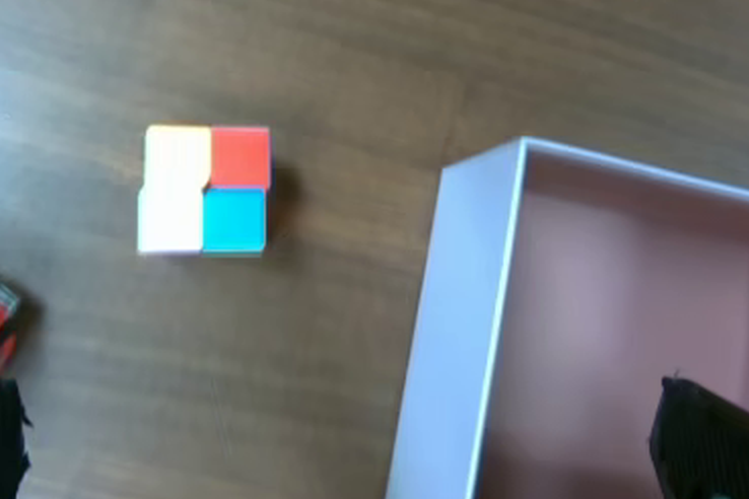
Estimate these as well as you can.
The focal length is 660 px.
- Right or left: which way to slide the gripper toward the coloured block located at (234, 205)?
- left
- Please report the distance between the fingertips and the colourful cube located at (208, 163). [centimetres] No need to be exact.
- 18 centimeters
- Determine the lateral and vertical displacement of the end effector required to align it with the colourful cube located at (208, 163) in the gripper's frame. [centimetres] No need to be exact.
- 5 centimeters left, 4 centimeters down
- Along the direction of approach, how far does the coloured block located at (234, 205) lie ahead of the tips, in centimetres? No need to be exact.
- 16 centimeters
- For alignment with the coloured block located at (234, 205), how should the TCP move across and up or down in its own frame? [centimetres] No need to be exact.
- 4 centimeters left, 5 centimeters down
